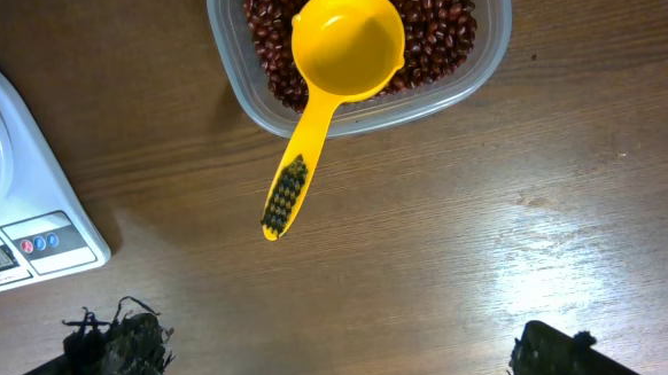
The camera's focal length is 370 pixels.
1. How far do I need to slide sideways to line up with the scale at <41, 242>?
left: 10.8 in
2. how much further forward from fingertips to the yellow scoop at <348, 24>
about 6.6 in
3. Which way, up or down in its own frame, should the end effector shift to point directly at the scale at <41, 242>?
down
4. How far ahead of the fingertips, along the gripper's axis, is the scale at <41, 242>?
about 8.4 in
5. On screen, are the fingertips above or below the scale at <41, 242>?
below
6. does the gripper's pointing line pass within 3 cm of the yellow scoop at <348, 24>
nope
